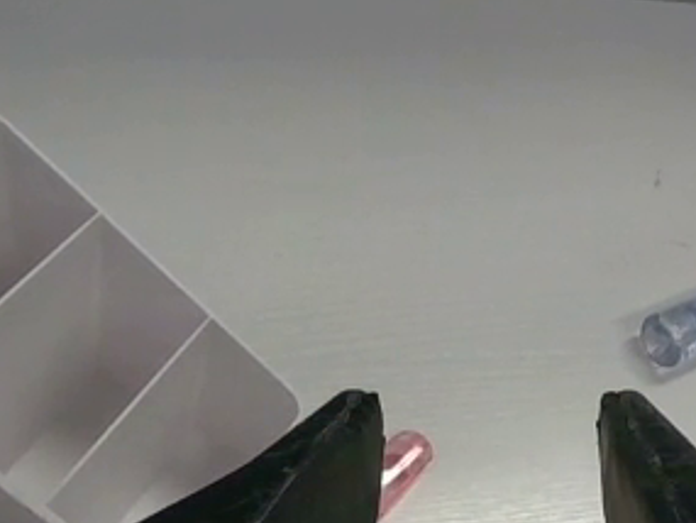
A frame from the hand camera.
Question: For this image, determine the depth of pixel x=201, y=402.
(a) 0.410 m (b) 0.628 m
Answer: a

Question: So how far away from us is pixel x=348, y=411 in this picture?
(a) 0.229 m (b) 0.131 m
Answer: b

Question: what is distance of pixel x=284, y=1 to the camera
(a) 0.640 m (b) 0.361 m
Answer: a

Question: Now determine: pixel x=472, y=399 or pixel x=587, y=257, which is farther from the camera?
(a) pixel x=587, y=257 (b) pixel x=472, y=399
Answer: a

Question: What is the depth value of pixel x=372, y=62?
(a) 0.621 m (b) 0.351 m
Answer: a

